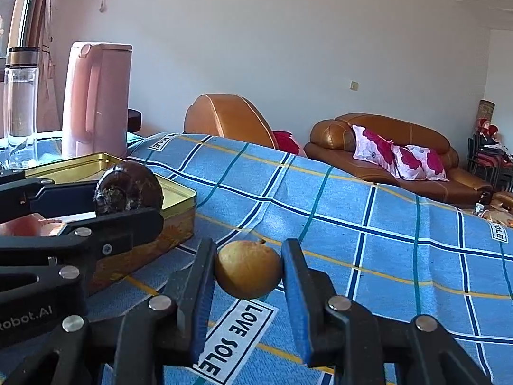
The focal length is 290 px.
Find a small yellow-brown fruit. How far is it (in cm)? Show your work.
Position in the image: (249, 268)
Endpoints: (247, 239), (249, 299)
Size in the image = sqrt((249 - 247)^2 + (299 - 239)^2) = 60 px
Physical size ≈ 2.3 cm
Depth = focal length * physical size / size in the image = 290 * 2.3 / 60 = 11.1 cm
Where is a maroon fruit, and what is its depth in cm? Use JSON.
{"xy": [127, 188], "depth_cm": 14.3}
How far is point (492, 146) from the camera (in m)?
2.71
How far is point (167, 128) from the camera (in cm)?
253.6
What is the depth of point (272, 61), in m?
2.54
